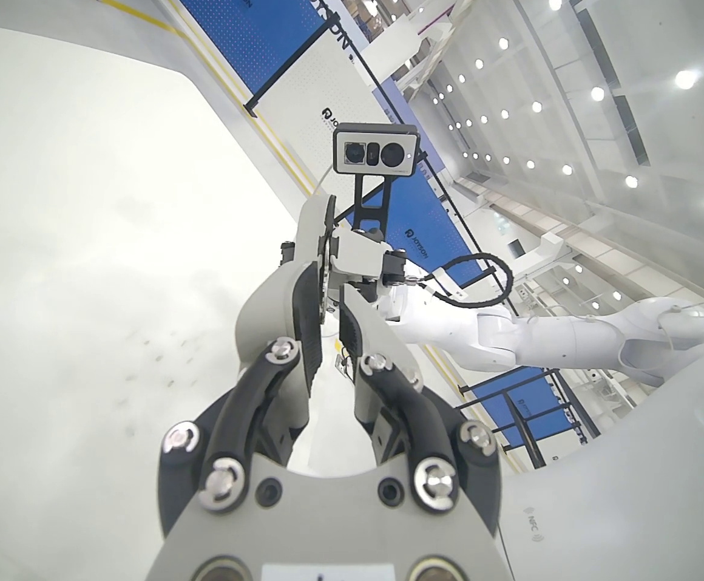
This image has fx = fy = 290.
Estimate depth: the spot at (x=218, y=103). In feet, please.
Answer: 7.2
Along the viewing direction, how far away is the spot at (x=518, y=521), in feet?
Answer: 1.1
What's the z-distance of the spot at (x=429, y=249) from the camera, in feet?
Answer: 9.9
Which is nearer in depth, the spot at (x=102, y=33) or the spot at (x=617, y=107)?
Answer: spot at (x=102, y=33)
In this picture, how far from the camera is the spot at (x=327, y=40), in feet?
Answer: 7.5
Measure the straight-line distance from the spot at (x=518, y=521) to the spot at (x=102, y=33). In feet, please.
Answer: 8.4
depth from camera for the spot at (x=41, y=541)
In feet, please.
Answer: 0.4
